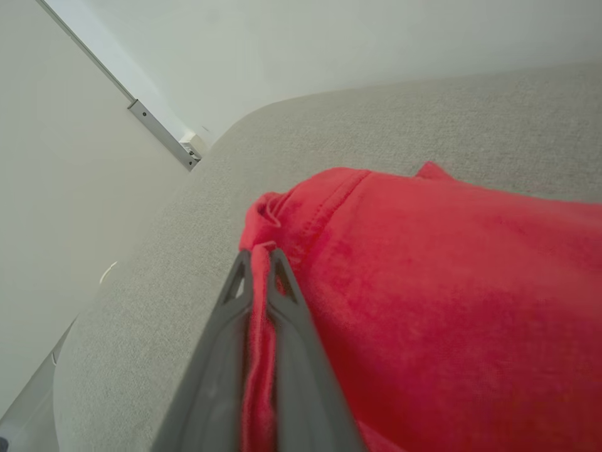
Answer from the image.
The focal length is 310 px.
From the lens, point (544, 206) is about 134mm away.
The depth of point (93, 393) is 156mm.
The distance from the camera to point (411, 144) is 160mm.
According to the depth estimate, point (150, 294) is 172mm from the camera.
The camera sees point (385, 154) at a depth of 162mm.
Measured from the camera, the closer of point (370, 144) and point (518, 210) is point (518, 210).
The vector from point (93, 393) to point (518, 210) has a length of 224mm.
